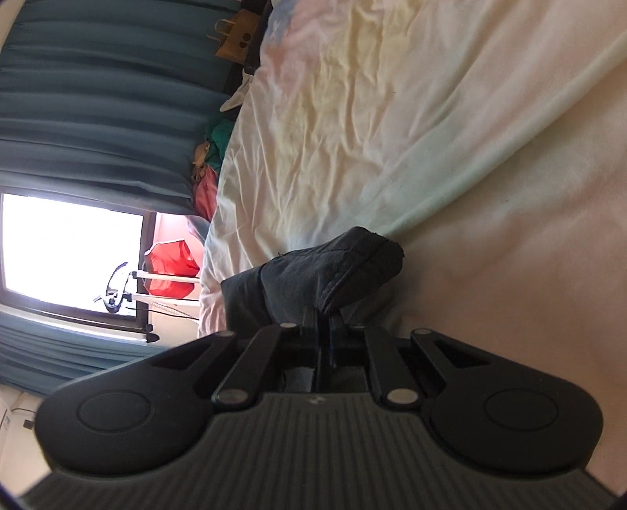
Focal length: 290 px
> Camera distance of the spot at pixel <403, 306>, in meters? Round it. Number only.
0.20
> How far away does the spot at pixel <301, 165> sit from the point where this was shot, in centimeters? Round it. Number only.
42
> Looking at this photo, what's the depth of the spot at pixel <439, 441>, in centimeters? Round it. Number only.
4
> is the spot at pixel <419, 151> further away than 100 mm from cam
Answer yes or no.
Yes.
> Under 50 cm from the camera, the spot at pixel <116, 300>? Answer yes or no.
No.
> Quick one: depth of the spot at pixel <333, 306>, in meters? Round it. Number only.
0.13
